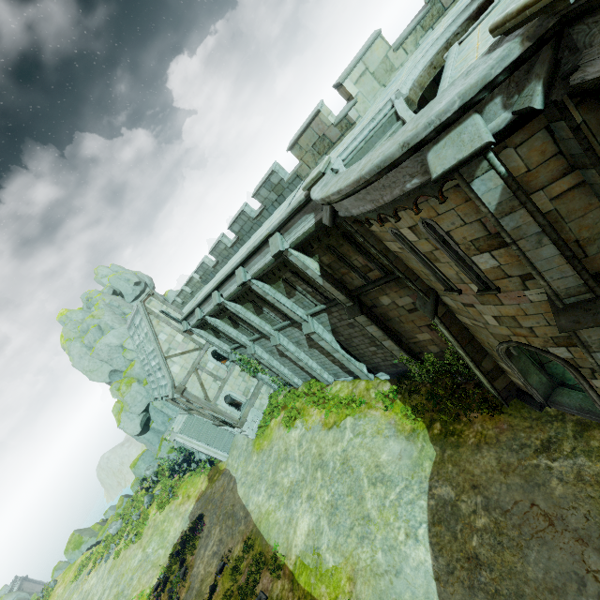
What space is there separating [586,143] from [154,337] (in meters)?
24.1

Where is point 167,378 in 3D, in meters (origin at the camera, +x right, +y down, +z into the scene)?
(-9.80, 5.79, 22.17)

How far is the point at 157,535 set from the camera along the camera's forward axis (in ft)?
87.8

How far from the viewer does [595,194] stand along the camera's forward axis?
15.6ft

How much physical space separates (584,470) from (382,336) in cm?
755

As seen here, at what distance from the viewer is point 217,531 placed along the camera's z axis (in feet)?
68.9

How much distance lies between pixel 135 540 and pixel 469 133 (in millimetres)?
38592

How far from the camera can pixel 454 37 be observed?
8453 mm

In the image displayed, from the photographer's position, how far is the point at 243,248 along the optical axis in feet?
58.9

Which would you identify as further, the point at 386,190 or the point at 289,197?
the point at 289,197

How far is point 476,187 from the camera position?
493cm

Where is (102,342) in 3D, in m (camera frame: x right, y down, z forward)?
(-22.53, 4.87, 34.25)

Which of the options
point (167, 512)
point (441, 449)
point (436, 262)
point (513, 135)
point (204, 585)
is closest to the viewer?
point (513, 135)

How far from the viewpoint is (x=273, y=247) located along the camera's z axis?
12156 mm

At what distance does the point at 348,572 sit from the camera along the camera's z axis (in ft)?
38.3

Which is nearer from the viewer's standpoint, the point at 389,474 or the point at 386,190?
the point at 386,190

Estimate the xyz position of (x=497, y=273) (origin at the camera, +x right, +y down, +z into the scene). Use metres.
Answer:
(4.32, -0.59, 6.57)

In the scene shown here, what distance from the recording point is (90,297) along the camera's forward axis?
4438 cm

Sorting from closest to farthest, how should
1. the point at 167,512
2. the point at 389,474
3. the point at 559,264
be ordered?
1. the point at 559,264
2. the point at 389,474
3. the point at 167,512

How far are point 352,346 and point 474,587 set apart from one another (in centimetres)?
998

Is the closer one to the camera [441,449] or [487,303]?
[487,303]

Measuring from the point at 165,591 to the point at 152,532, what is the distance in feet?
23.0

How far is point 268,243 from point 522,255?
920cm
